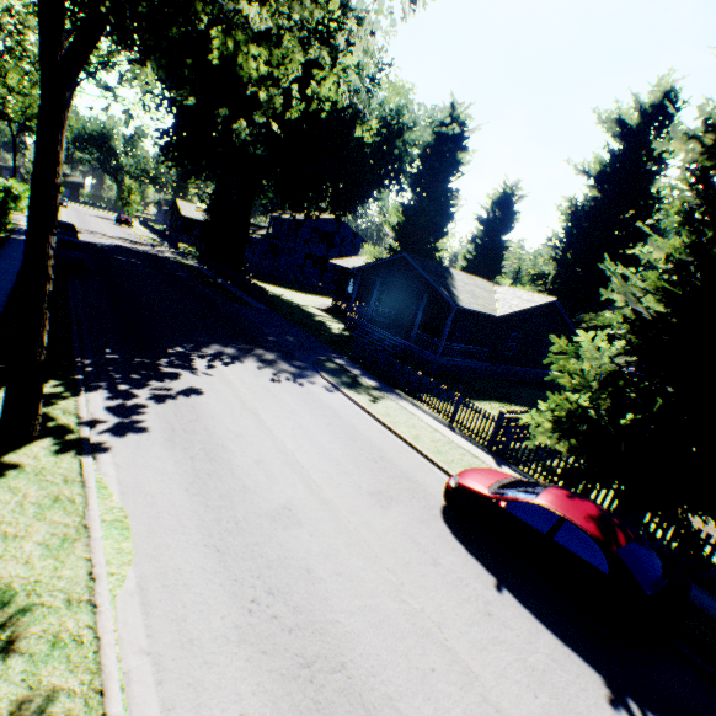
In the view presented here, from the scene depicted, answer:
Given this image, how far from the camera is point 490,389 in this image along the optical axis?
2493 centimetres

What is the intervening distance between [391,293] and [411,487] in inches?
1044

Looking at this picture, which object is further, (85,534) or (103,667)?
(85,534)

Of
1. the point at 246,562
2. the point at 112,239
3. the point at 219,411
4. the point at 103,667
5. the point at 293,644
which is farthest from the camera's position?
the point at 112,239

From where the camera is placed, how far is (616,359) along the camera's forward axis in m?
10.5

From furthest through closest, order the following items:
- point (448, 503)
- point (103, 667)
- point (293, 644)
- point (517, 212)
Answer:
point (517, 212) → point (448, 503) → point (293, 644) → point (103, 667)

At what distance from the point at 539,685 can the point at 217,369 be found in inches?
498

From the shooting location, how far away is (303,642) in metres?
5.59

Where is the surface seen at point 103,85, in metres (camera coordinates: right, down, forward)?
(-27.05, -28.98, 41.59)

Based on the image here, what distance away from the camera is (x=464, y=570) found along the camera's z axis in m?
7.98

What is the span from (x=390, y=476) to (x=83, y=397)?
26.8ft

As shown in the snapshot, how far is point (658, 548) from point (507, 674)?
747 cm

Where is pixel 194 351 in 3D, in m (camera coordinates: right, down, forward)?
(-6.61, -0.27, 15.96)

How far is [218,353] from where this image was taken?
54.0ft

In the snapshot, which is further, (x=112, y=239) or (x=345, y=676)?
(x=112, y=239)

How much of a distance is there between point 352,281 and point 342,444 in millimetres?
33145

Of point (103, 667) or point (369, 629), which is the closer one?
point (103, 667)

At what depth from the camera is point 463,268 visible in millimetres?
42294

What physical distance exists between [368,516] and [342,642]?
10.3 feet

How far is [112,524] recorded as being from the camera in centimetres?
661

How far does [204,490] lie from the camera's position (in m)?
8.07

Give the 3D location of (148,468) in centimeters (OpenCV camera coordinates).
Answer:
(-438, 229, 824)

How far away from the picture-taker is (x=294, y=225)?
56136 millimetres
